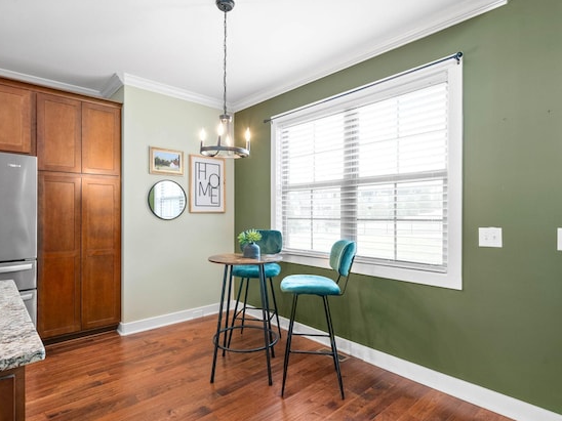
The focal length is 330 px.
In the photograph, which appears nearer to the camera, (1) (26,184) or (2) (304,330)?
(1) (26,184)

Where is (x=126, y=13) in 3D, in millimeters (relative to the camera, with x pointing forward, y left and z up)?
(2305, 1089, 1386)

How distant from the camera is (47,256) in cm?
293

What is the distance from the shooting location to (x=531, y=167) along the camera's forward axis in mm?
2019

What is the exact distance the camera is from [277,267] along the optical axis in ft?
10.4

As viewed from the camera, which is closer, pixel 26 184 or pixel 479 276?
pixel 479 276

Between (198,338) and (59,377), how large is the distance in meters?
1.17

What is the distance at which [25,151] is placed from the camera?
2.83m

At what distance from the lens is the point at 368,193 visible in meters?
2.84

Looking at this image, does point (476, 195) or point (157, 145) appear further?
point (157, 145)

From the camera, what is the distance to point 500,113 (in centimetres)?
214

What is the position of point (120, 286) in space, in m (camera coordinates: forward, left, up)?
(3.36, 1.67, -0.79)

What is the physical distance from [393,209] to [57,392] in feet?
9.11

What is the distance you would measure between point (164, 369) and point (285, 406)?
41.6 inches

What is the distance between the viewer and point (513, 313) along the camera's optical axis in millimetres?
2068

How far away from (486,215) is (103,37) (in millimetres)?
3103

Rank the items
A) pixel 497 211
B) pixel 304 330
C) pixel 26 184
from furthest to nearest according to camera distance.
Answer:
pixel 304 330, pixel 26 184, pixel 497 211

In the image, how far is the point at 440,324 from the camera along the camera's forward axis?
2362mm

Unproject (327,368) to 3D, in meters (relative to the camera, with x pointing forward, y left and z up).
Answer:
(2.64, -0.37, -1.25)

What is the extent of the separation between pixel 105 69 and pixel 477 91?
10.5 ft

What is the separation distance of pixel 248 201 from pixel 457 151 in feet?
7.84

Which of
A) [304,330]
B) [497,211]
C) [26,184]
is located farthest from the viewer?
[304,330]

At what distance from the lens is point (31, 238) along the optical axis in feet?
9.00
